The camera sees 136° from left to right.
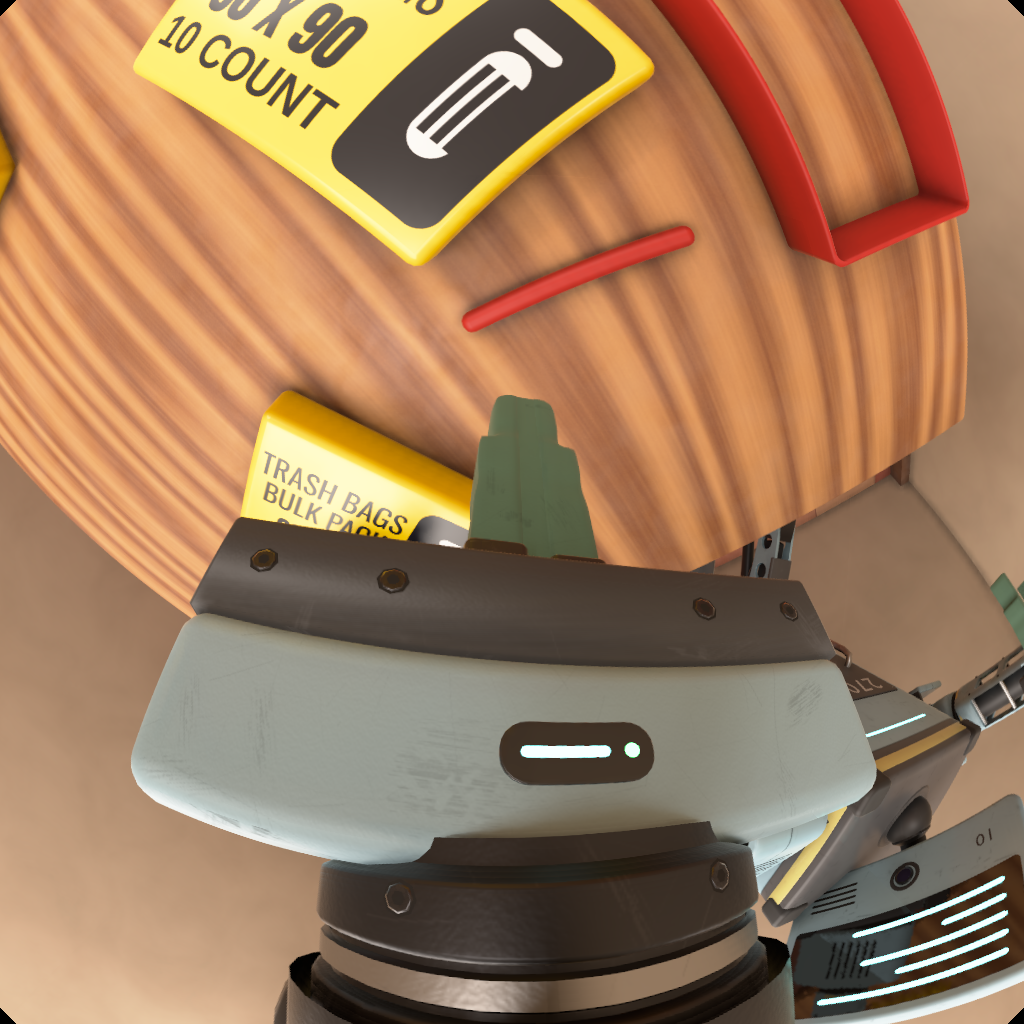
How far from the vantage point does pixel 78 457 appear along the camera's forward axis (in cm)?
35.1

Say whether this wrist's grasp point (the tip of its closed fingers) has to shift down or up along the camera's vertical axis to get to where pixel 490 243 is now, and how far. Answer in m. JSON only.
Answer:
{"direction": "up", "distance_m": 0.153}

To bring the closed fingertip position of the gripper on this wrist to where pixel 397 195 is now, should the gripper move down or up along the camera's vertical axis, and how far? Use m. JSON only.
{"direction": "up", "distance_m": 0.148}

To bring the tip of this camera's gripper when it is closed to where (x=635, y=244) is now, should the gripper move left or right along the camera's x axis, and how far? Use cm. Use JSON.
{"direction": "right", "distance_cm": 8.1}

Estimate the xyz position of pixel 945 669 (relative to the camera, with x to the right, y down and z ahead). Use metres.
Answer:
(1.365, 0.496, 0.790)

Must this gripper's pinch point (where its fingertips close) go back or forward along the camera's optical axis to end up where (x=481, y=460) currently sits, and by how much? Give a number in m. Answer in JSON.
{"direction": "back", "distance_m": 0.040}

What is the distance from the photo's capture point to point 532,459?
114mm

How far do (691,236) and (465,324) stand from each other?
172 millimetres

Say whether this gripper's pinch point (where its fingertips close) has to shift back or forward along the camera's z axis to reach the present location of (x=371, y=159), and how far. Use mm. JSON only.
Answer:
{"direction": "forward", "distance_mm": 27}

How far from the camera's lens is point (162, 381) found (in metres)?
0.304

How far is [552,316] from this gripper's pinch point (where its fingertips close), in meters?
0.183

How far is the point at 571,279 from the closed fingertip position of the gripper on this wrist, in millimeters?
171

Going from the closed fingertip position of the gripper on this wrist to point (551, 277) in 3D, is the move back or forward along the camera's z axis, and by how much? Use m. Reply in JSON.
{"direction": "forward", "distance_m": 0.112}

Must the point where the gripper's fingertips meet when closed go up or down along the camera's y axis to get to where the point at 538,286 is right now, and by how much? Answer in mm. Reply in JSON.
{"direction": "up", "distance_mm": 121}

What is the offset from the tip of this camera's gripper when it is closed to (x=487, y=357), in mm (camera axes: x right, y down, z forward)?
(-21, -86, 165)

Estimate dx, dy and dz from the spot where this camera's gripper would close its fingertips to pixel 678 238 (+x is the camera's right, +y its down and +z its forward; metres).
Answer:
(0.110, -0.153, 0.086)

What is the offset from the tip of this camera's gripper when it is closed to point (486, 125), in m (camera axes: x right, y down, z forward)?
(-0.017, -0.178, 0.018)

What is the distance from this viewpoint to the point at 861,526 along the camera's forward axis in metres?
1.289
